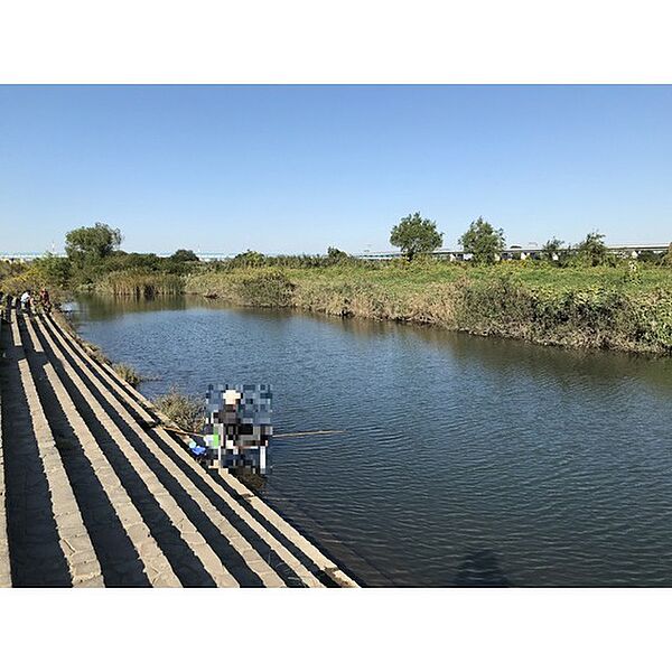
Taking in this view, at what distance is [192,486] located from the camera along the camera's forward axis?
19.4 ft

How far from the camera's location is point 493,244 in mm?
47188

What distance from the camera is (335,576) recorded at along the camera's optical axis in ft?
14.9

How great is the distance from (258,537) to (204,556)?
77cm

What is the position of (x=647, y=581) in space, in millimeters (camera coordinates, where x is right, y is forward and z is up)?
(2815, 5324, -2219)

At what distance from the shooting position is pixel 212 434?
7375 millimetres

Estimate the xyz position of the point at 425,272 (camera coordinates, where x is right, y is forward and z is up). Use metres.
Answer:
(5.43, 35.97, 3.86)

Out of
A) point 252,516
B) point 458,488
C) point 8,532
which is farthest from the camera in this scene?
point 458,488

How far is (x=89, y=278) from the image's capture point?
52688 mm

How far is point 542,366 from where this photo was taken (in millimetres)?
15188

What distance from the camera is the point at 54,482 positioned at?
510cm

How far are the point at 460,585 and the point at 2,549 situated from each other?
3.63 meters

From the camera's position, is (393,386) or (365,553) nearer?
(365,553)

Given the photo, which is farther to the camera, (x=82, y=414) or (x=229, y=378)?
(x=229, y=378)

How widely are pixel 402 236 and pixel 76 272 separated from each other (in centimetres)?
2935

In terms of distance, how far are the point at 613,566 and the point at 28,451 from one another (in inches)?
227

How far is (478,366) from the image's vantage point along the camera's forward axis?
50.2 ft

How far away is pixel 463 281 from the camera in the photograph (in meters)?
23.0

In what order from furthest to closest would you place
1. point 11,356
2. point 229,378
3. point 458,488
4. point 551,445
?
point 229,378
point 11,356
point 551,445
point 458,488

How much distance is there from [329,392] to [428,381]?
2528 millimetres

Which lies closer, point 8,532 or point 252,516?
point 8,532

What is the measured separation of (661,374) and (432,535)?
10.3 meters

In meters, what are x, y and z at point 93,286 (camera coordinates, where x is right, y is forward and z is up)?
(-20.90, 50.84, 4.30)
